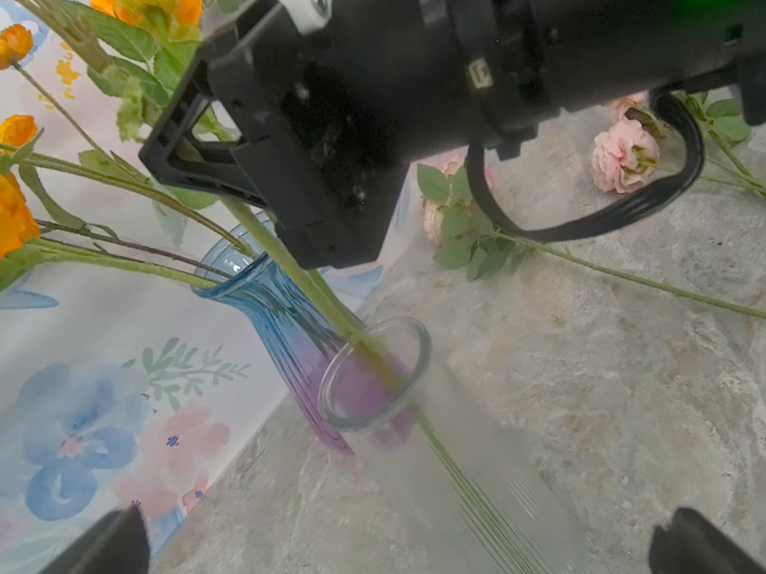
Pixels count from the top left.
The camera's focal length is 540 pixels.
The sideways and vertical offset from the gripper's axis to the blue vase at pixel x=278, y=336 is 10.1 cm left and 19.7 cm down.
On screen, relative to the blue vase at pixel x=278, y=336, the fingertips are lower.
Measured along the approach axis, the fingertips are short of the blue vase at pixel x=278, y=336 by 31.6 cm.
